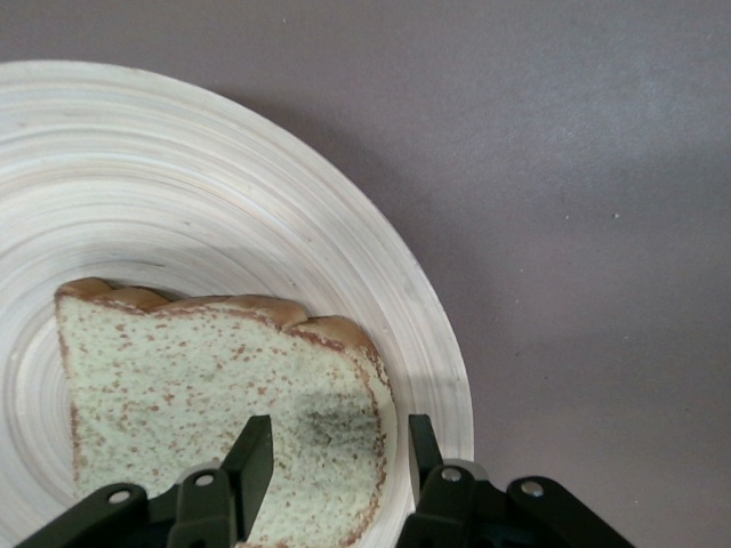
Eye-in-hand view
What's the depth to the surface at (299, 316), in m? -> 0.180m
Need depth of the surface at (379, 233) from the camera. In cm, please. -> 16.0cm
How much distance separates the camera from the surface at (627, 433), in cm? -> 21.2cm
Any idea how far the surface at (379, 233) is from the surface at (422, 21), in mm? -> 96mm
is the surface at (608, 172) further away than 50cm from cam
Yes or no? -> no
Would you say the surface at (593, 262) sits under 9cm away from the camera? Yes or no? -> no
